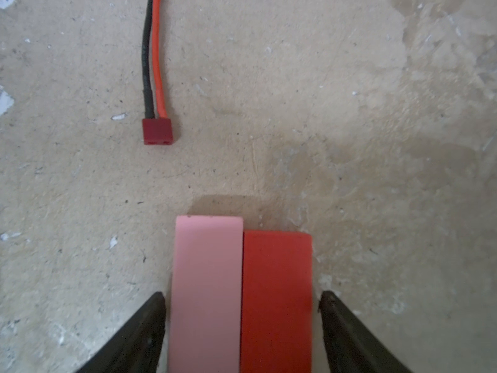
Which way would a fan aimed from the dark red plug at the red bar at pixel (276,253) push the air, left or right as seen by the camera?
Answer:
Right
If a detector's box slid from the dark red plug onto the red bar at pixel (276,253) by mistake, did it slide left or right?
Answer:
Right
